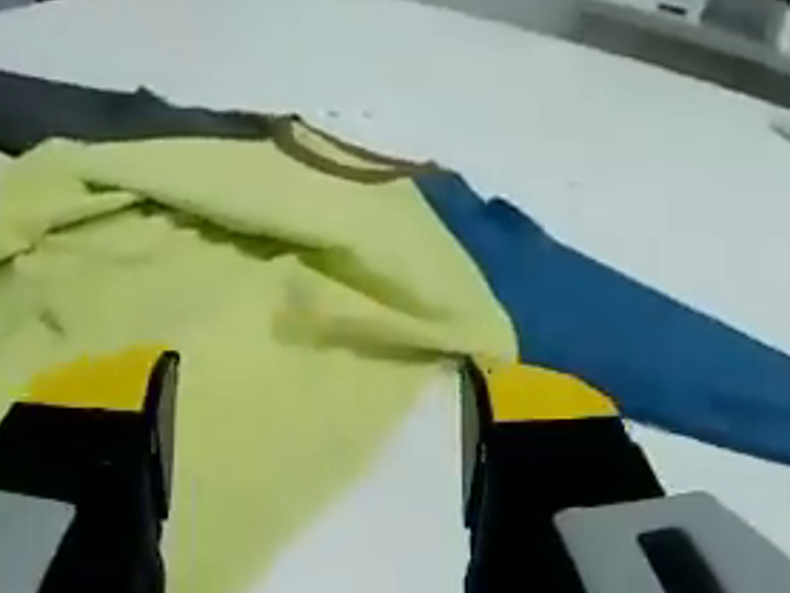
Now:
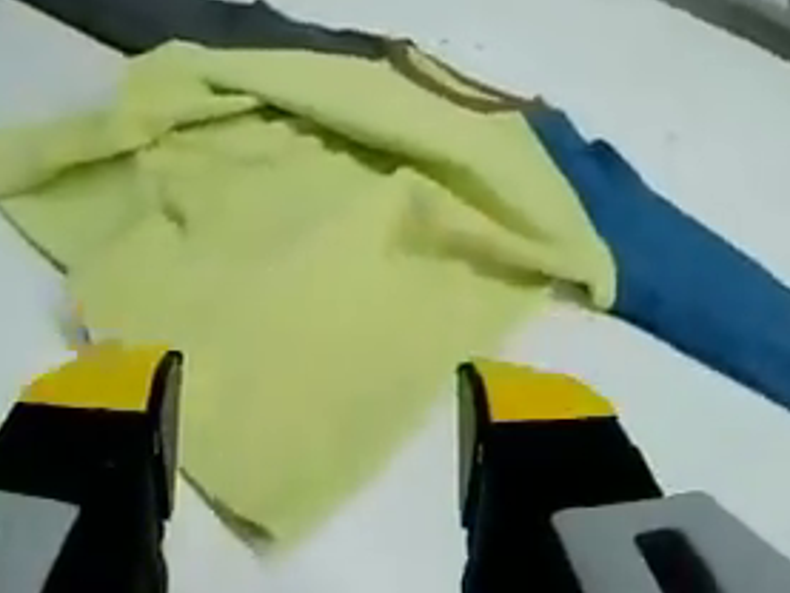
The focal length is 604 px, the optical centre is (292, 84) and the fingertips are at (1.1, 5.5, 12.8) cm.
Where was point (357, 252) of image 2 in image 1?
[233, 348]
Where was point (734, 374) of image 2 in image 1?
[655, 421]
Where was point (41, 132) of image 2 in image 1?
out of view
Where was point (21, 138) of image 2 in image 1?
out of view
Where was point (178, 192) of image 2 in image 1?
[55, 297]
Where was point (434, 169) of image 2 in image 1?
[314, 254]
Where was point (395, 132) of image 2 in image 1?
[274, 218]
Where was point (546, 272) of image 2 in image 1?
[436, 348]
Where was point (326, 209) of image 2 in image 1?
[203, 304]
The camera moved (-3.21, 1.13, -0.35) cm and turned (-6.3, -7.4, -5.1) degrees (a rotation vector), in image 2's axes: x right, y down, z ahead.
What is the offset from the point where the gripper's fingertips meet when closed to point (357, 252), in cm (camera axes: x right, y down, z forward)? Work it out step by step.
Same point in image 1: (233, 348)
Lens distortion: too large to triangulate
Depth: about 27.0 cm
Right of the camera: about 3.0 cm
Down from the camera: about 7.8 cm
From the fingertips = (right, down, depth) - fingertips = (3.0, 7.8, 27.0) - (1.1, 5.5, 12.8) = (1.9, 2.3, 14.2) cm
Would the fingertips close on that exact spot? no
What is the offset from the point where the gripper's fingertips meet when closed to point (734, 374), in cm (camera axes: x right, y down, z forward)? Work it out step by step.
Same point in image 1: (655, 421)
Lens distortion: too large to triangulate
Depth: about 22.6 cm
Right of the camera: about 23.2 cm
Down from the camera: about 15.3 cm
From the fingertips = (right, down, depth) - fingertips = (23.2, 15.3, 22.6) - (1.1, 5.5, 12.8) = (22.1, 9.8, 9.8) cm
Would the fingertips close on that exact spot? no
